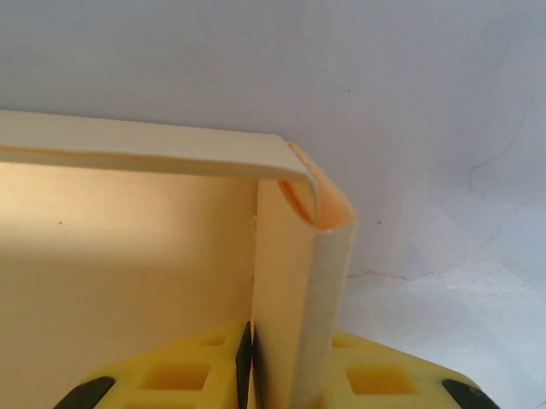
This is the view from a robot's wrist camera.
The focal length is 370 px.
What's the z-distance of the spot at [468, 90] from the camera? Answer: Roughly 8.1 cm.
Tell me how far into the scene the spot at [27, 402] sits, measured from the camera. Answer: About 10.9 cm.
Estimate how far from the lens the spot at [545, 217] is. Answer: Close to 9.8 cm.
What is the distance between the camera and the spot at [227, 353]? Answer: Estimated at 7.2 cm.
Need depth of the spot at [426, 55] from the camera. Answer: 7.7 cm from the camera.
